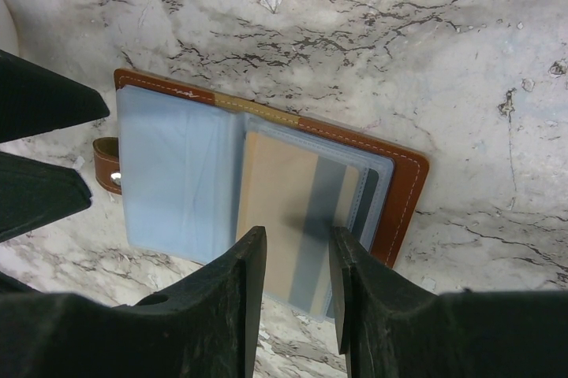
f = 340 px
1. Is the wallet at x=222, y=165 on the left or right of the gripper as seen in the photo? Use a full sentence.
To grasp the wallet at x=222, y=165, the jaws have to slide left.
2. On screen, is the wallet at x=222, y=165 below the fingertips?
No.
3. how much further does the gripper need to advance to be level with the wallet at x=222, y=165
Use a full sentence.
Depth-wise, along the approach, the wallet at x=222, y=165 lies in front of the fingers by 3.4 centimetres.
